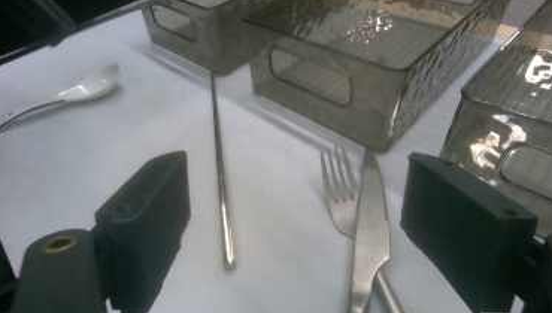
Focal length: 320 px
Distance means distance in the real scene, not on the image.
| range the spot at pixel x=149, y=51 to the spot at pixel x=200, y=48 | 10.4 cm |
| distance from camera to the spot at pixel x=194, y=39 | 34.7 cm |
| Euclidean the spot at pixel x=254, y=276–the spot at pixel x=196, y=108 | 18.6 cm |
